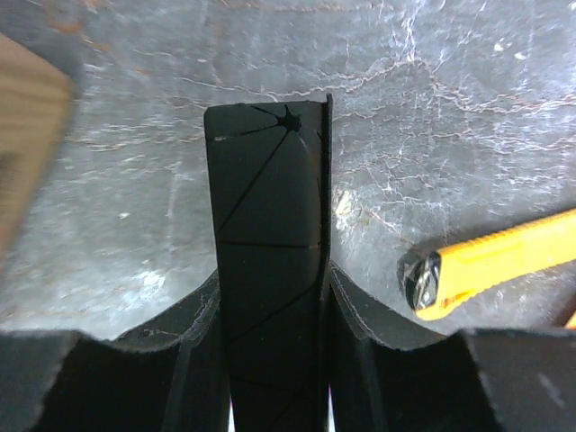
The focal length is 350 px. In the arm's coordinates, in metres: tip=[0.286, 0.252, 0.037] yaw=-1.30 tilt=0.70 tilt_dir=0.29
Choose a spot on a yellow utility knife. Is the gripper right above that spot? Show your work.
Yellow utility knife: pixel (461, 270)
Spot straight below the gripper: (281, 266)
Offset right in the image: about 0.082 m
Offset up in the image: about -0.006 m
Image right, in the arm's axes = (cos(yaw), sin(yaw)) = (cos(-1.30), sin(-1.30)) = (0.267, -0.964)
Image up, in the arm's axes = (-sin(yaw), cos(yaw)) = (0.964, 0.267)
Move = offset right * image right + offset up * image up = 0.082 * (0.267, -0.964) + (-0.006) * (0.964, 0.267) = (0.016, -0.081) m
Goal = tip + move = (0.286, 0.252) + (0.016, -0.081) = (0.302, 0.171) m
Distance to move = sqrt(0.016^2 + (-0.081)^2) = 0.083 m
Lined up (within 0.02 m)? 0.083 >= 0.02, so no
